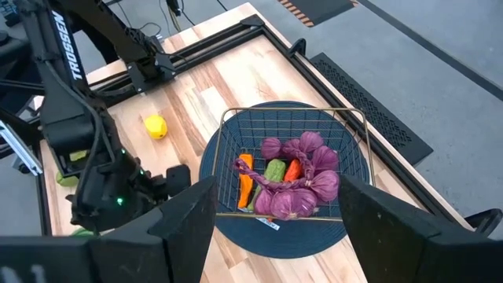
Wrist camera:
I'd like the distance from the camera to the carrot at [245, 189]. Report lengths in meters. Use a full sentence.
The carrot at [245, 189] appears at a camera distance of 0.552 meters.
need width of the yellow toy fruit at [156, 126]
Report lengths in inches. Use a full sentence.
The real-world width of the yellow toy fruit at [156, 126] is close to 1.9 inches.
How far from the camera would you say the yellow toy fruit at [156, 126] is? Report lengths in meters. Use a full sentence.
The z-distance from the camera to the yellow toy fruit at [156, 126] is 0.642 meters.
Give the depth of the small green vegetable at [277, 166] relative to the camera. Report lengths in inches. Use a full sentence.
In camera coordinates, the small green vegetable at [277, 166] has a depth of 21.3 inches.
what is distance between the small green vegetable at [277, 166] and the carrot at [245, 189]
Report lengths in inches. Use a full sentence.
A string stretched from the small green vegetable at [277, 166] to the carrot at [245, 189] would measure 3.4 inches.
